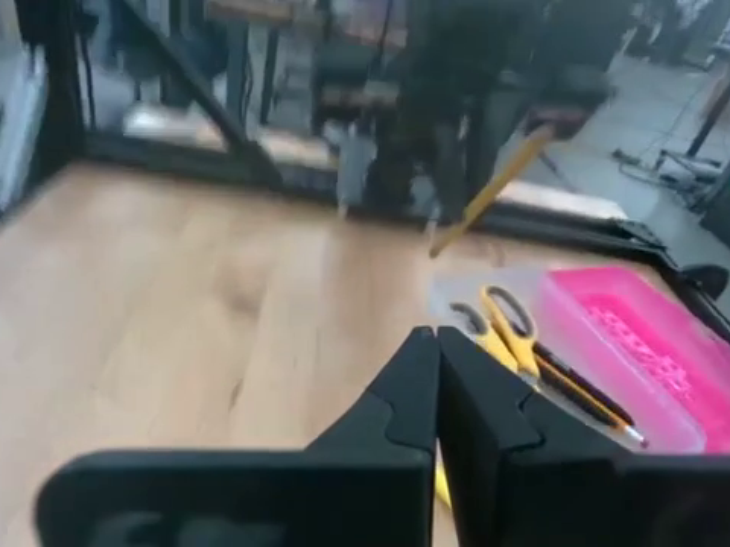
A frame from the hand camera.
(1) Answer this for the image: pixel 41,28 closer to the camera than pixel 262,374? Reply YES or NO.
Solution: NO.
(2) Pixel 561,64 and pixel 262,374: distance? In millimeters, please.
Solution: 286
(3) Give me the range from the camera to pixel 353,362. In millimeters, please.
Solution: 386
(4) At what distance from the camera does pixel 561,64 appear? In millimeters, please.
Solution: 292
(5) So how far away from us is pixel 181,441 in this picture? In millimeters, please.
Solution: 304
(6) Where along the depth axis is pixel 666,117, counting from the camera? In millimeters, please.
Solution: 4219
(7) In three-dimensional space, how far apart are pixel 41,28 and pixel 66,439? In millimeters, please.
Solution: 388
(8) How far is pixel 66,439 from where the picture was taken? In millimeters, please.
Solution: 291
